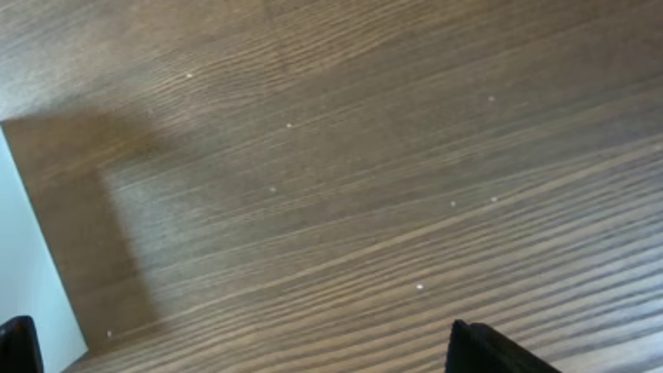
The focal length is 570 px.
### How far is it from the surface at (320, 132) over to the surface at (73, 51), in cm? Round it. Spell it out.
nineteen centimetres

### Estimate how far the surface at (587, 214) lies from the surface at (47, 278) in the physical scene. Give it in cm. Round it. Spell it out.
thirty-six centimetres

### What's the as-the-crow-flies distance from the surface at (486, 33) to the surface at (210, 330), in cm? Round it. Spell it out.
twenty-seven centimetres

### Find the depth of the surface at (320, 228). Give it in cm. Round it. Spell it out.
thirty-eight centimetres

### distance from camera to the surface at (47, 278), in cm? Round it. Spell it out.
thirty-nine centimetres

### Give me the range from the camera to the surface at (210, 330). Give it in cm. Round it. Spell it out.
forty centimetres

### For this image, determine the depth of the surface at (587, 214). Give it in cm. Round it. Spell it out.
thirty-seven centimetres

